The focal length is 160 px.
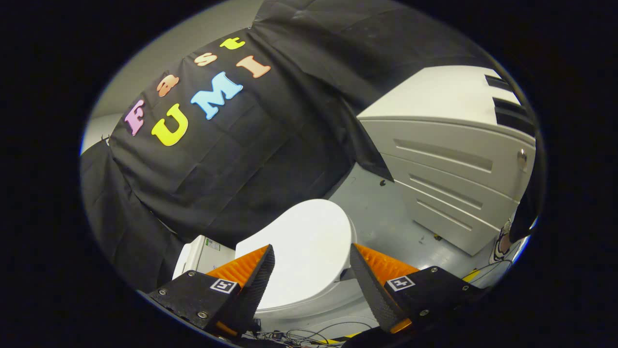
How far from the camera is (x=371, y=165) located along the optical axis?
3.331 ft

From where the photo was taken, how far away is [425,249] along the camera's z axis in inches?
16.80

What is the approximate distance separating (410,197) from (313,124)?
87.9 centimetres

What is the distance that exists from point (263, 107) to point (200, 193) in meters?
0.802

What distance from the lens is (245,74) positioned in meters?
0.878

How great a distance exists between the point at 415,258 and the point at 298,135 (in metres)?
1.050

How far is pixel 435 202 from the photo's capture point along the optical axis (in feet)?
1.004

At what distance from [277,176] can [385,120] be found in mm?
884

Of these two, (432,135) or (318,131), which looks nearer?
(432,135)

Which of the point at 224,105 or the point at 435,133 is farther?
the point at 224,105

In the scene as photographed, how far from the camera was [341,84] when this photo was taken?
838 mm

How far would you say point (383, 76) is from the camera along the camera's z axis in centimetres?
63.8

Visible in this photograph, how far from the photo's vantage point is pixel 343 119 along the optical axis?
1.060 meters

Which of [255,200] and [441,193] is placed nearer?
[441,193]

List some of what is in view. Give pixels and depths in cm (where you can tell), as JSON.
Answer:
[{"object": "white drawer cabinet", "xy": [453, 165]}, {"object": "white tank", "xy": [200, 254], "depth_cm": 36.3}]

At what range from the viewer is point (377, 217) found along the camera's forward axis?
70.9 cm

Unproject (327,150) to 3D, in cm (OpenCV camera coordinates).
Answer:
(13.5, -20.0, 115.7)

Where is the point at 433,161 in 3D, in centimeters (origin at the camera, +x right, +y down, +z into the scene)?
(23.0, -3.1, 22.8)
